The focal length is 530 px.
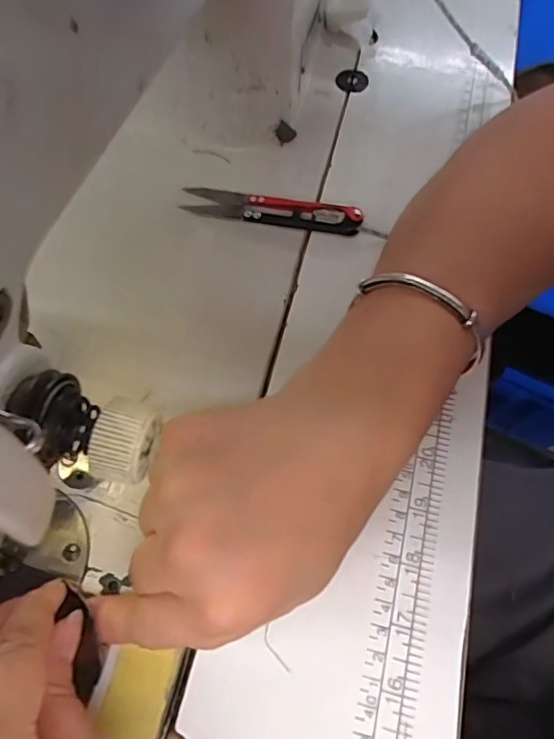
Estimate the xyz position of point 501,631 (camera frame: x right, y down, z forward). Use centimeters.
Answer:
(15.8, 18.4, 37.4)

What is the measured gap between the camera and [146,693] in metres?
0.214

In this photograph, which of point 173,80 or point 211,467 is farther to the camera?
point 173,80

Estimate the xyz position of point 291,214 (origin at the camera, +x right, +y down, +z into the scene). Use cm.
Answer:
(0.9, -9.1, 31.4)

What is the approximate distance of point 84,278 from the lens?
299 mm

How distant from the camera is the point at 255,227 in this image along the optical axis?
0.314m

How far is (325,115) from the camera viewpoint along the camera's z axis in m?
0.360

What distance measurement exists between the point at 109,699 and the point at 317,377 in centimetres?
15.2

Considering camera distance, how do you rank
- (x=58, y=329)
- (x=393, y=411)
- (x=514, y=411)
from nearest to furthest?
(x=393, y=411)
(x=58, y=329)
(x=514, y=411)

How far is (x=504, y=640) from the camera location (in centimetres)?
37.3

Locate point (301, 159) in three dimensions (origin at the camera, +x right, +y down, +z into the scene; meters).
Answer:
(0.016, -0.133, 0.338)

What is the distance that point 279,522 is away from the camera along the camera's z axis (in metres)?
0.181

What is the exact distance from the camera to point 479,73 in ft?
1.183

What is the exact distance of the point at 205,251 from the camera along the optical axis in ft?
1.022

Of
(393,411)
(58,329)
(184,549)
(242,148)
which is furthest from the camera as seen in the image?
(242,148)

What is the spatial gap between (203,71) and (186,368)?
0.165 m

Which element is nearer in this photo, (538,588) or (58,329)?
(58,329)

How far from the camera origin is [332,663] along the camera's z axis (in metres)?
0.223

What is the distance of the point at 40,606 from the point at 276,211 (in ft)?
0.763

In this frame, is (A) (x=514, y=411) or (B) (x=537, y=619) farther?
(A) (x=514, y=411)

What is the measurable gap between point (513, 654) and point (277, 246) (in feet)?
1.049

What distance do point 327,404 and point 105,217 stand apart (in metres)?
0.197

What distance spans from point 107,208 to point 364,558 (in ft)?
0.794
